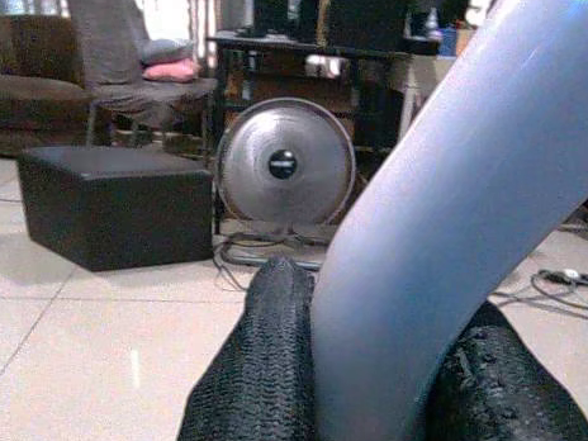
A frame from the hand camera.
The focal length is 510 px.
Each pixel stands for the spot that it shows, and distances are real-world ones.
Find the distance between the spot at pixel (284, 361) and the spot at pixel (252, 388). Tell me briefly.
That's roughly 0.6 cm.
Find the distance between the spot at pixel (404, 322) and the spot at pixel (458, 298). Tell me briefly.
That's roughly 0.7 cm.
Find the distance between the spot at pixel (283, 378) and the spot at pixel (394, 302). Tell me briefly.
That's roughly 1.7 cm.
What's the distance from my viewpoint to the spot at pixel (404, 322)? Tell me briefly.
I'd say 6.5 cm.
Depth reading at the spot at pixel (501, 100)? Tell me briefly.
It's roughly 6.1 cm from the lens.
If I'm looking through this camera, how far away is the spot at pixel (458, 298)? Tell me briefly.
It's roughly 6.4 cm from the lens.
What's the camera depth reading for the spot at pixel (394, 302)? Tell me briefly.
I'd estimate 6.5 cm.
